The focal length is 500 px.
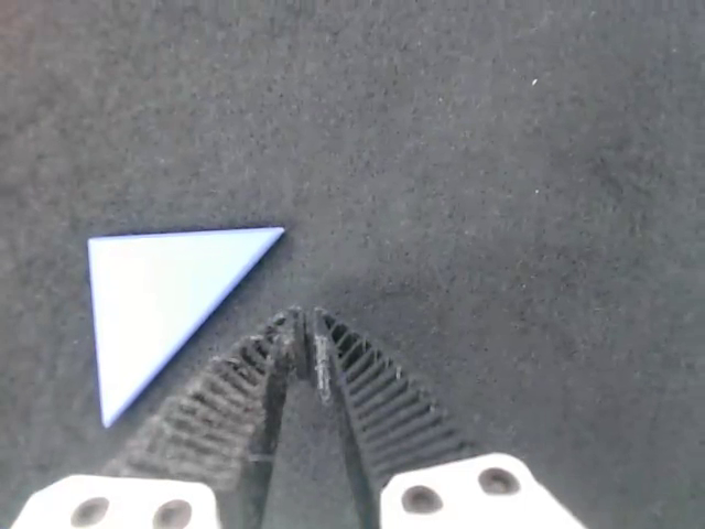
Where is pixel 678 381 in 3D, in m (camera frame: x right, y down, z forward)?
(0.102, 0.038, 0.162)

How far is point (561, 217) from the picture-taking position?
153mm

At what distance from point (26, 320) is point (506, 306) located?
0.134 meters

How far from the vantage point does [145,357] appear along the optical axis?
13.0 cm

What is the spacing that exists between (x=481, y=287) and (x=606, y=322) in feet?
0.140

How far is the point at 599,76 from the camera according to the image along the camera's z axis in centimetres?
15.2

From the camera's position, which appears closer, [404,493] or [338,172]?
[404,493]

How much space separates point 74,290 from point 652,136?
0.175 meters

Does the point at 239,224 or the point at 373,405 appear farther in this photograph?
the point at 239,224

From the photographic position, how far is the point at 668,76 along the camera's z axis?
155 mm

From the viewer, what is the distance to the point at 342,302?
0.144 meters

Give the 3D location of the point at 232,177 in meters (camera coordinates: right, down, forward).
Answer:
(-0.036, -0.024, 0.138)

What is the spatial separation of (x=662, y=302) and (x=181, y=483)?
15.1 cm

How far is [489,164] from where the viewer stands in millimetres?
149

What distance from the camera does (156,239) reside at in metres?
0.130

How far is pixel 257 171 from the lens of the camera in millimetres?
139

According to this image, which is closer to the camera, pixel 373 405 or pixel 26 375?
pixel 373 405

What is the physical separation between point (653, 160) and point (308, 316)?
0.385ft

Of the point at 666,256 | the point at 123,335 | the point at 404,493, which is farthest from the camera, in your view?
the point at 666,256

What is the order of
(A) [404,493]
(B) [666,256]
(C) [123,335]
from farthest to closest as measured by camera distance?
1. (B) [666,256]
2. (C) [123,335]
3. (A) [404,493]

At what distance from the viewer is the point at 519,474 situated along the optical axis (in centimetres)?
7.6

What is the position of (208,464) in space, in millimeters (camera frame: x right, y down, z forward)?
(-25, 32, 79)
